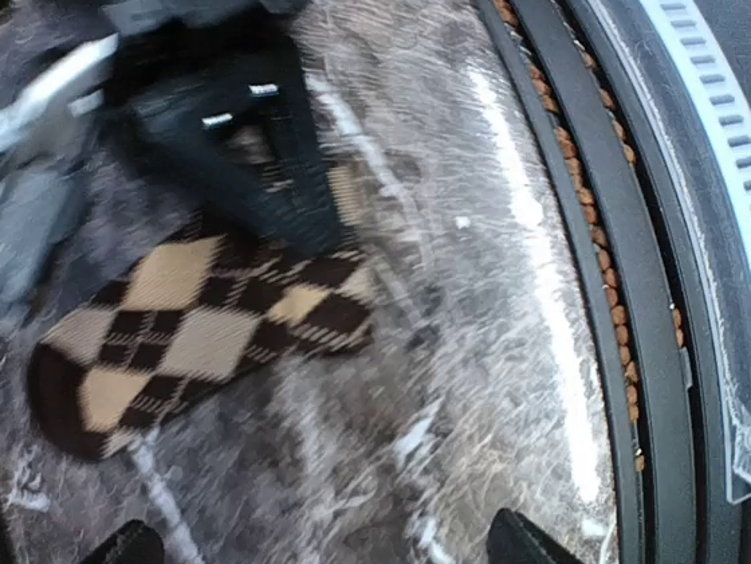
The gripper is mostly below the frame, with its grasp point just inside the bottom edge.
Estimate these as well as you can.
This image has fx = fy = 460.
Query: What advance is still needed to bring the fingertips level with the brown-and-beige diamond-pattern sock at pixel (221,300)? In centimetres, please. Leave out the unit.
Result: 11.9
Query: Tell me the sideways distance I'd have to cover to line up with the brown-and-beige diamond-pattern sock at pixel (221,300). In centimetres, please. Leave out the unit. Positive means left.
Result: +4.4
